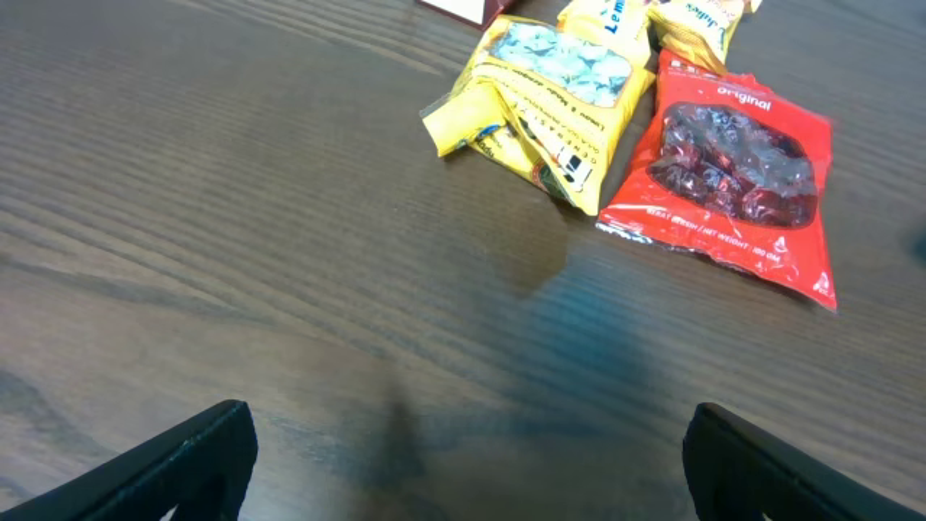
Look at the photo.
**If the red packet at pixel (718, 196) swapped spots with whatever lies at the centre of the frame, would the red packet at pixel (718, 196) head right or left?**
Left

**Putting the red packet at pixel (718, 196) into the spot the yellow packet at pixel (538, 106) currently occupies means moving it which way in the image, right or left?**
Left

